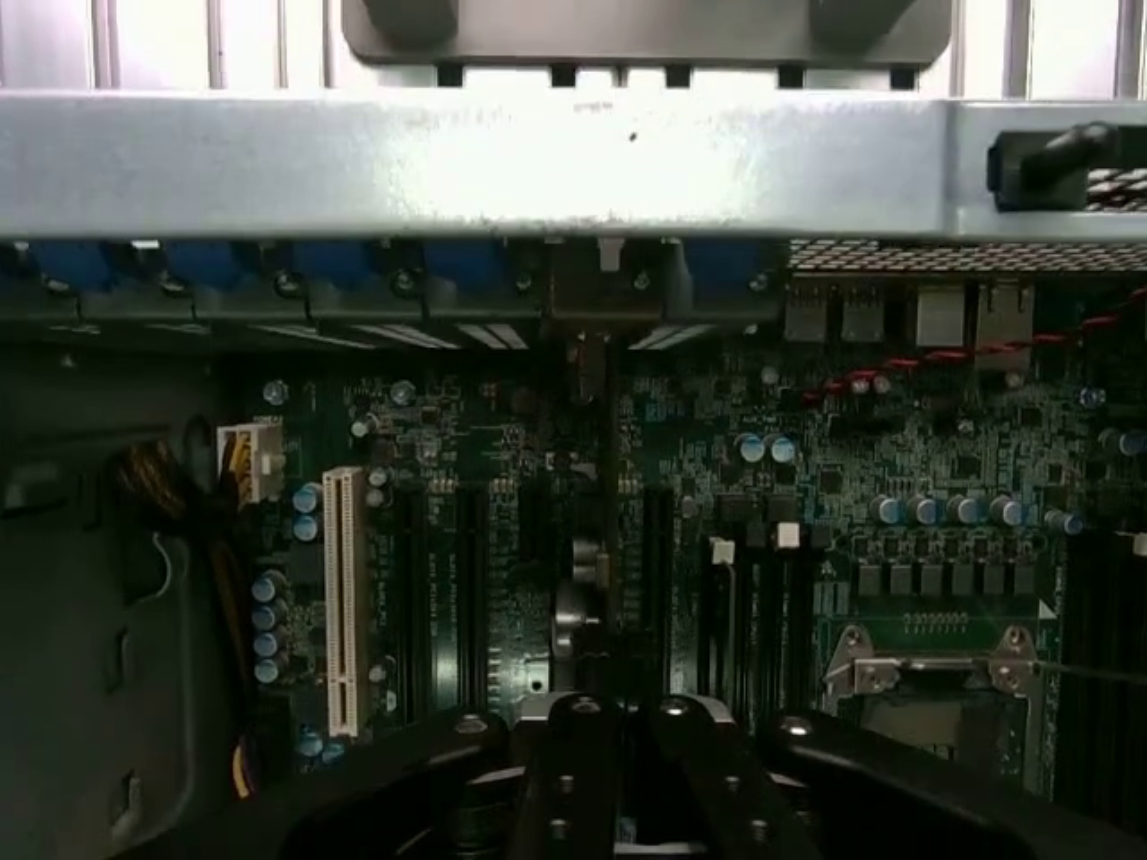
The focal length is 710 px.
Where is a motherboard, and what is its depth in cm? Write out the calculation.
Position in the image: (785, 515)
Endpoints: (258, 563), (1079, 539)
Apparent size = √((1079 − 258)² + (563 − 539)²) = 821 px
Actual size ≈ 27.7 cm
Depth = focal length × actual size / apparent size = 710 × 27.7 / 821 = 24.0 cm
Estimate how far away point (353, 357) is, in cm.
23.2
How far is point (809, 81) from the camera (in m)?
0.247
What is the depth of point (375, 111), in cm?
8.0
